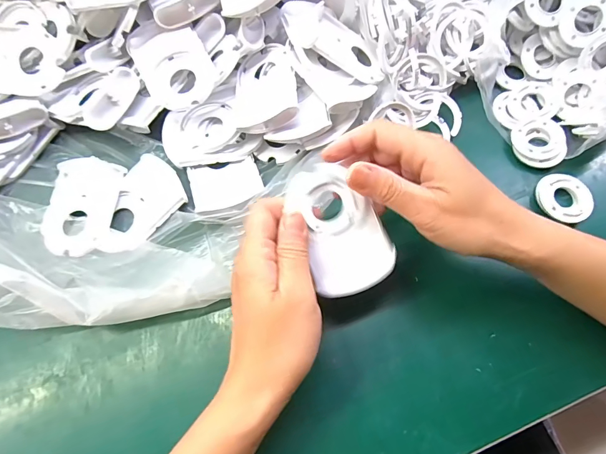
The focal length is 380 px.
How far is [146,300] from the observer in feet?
0.919

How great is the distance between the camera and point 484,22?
1.104ft

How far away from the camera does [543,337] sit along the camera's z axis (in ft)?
0.897

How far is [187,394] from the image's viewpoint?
0.280m

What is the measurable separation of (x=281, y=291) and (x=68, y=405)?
0.186 m

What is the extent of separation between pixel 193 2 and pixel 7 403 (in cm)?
33.5

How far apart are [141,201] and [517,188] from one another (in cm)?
32.8

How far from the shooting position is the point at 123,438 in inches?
10.66

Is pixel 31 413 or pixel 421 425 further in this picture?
pixel 31 413

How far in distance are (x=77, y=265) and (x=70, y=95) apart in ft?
0.539

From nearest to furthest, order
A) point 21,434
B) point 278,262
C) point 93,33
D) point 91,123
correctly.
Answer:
point 278,262 → point 21,434 → point 91,123 → point 93,33

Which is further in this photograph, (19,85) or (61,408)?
(19,85)

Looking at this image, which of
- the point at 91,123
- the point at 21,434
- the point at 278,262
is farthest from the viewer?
the point at 91,123

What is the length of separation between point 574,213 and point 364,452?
254 millimetres

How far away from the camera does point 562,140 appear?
32.2 centimetres

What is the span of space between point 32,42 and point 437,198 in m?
0.363

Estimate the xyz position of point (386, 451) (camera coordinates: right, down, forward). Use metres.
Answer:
(0.057, 0.152, 0.251)

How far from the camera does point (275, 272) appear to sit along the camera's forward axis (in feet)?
0.750

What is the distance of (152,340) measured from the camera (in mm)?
295

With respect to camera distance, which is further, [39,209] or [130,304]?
[39,209]

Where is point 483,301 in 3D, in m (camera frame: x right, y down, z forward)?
(0.143, 0.059, 0.285)

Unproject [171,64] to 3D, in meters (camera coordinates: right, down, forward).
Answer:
(-0.112, -0.140, 0.336)

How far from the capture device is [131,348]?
0.293m
